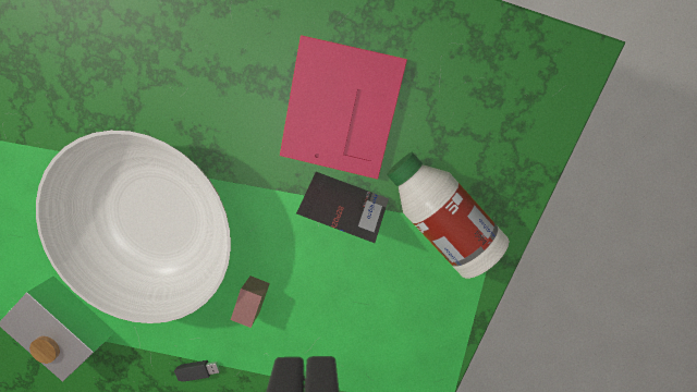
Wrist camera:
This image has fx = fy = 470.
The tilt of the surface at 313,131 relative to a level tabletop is 0°.
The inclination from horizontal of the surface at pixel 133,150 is 44°.
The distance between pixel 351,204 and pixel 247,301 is 143 millimeters.
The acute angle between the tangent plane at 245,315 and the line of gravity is 90°.
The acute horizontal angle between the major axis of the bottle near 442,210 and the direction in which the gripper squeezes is 47°.
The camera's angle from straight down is 17°.
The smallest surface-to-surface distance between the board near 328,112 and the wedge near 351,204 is 9 millimeters.
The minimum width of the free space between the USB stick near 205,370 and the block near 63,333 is 80 millimeters.
